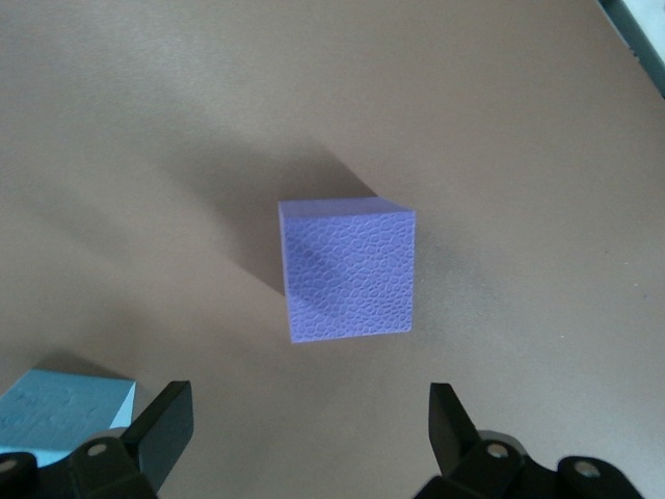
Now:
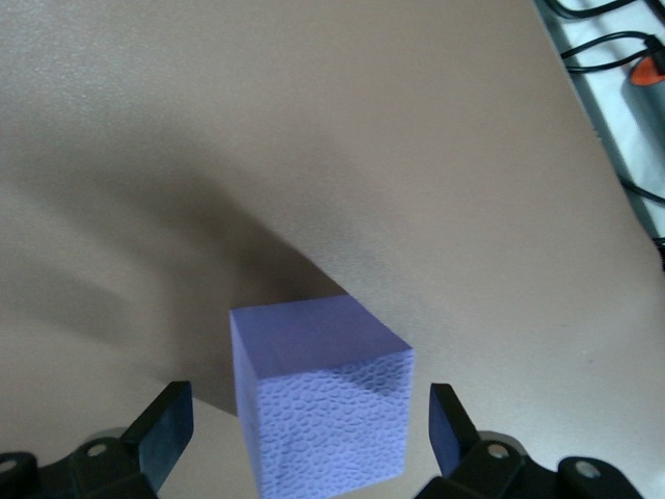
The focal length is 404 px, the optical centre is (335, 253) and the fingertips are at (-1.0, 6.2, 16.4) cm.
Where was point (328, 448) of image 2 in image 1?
[343, 290]
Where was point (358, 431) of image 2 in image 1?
[368, 280]
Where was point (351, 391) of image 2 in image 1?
[361, 241]
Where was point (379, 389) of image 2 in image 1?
[385, 243]
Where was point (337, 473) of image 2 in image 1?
[351, 315]
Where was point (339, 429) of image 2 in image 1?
[351, 275]
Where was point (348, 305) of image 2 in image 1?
[374, 199]
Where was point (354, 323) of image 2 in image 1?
[374, 203]
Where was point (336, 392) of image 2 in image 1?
[347, 240]
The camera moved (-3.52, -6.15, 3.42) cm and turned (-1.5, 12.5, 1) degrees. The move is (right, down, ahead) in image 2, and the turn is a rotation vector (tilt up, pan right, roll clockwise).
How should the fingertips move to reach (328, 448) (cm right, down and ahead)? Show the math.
Same point in image 1: (343, 290)
Lens distortion: small
With the camera's turn undone = (343, 290) rotated by (1.5, -12.5, -1) degrees = (254, 281)
Disparity in y = 281 - 448 = -167 px
Pixels from centre = 281 - 253 = 28 px
Depth = (focal length × move down - pixels from centre × move ahead) / disparity = (404 × (-6.15) - 28 × 3.42) / (-167) = (-2484.6 - 95.76) / (-167) = -2580.36 / (-167) = 15.5 cm
Right of the camera = (x - centre x) × depth / focal length = (328 - 335) × 15.5 / 404 = -0.3 cm
Down from the camera = (y - centre y) × depth / focal length = (448 - 253) × 15.5 / 404 = 7.5 cm
Offset = (right, down, depth) - fingertips = (-0.3, 7.5, 15.5) - (-1.0, 6.2, 16.4) = (0.7, 1.3, -0.9) cm
Between the fingers? maybe
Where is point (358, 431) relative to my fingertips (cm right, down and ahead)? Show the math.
Same point in image 1: (368, 280)
Lens distortion: small
With the camera's turn undone = (368, 280) rotated by (1.5, -12.5, -1) degrees = (280, 270)
Disparity in y = 270 - 431 = -161 px
Pixels from centre = 270 - 253 = 17 px
Depth = (focal length × move down - pixels from centre × move ahead) / disparity = (404 × (-6.15) - 17 × 3.42) / (-161) = (-2484.6 - 58.14) / (-161) = -2542.74 / (-161) = 15.8 cm
Right of the camera = (x - centre x) × depth / focal length = (358 - 335) × 15.8 / 404 = 0.9 cm
Down from the camera = (y - centre y) × depth / focal length = (431 - 253) × 15.8 / 404 = 7.0 cm
Offset = (right, down, depth) - fingertips = (0.9, 7.0, 15.8) - (-1.0, 6.2, 16.4) = (1.9, 0.8, -0.6) cm
Between the fingers? yes
